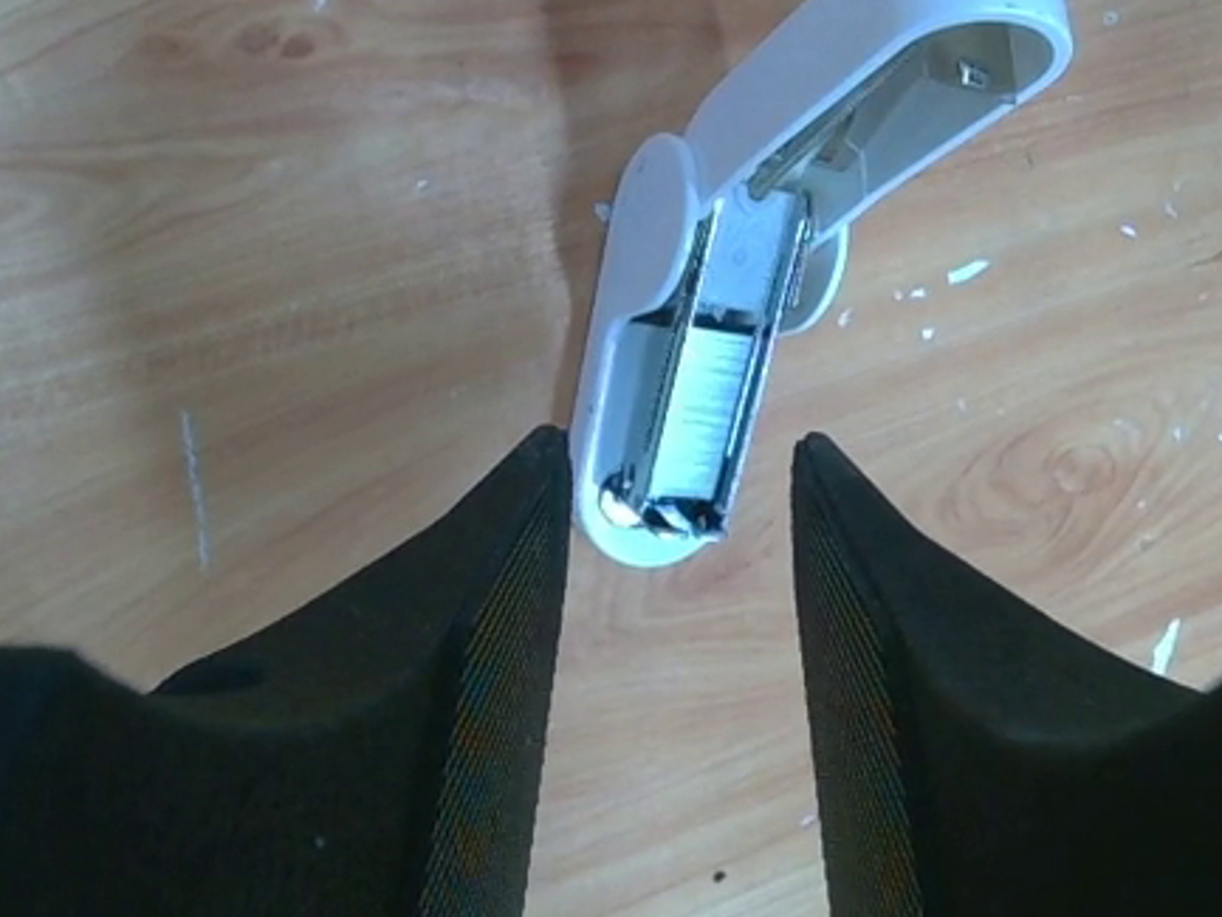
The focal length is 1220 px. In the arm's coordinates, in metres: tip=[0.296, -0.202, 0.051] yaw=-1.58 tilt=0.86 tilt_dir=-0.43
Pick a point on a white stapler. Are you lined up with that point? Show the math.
White stapler: pixel (921, 43)
Spot straight below the gripper: (561, 392)
Error right in the image: about 0.020 m
Error up in the image: about 0.049 m
Image right, in the arm's axes = (cos(yaw), sin(yaw)) = (cos(-1.58), sin(-1.58)) = (-0.009, -1.000)
Image up, in the arm's axes = (-sin(yaw), cos(yaw)) = (1.000, -0.009)
Move = error right * image right + error up * image up = 0.020 * (-0.009, -1.000) + 0.049 * (1.000, -0.009) = (0.049, -0.020) m
New position = tip + move = (0.296, -0.202) + (0.049, -0.020) = (0.345, -0.222) m
Length of the move = sqrt(0.049^2 + (-0.020)^2) = 0.053 m
Lined up (within 0.02 m)? 0.053 >= 0.02, so no
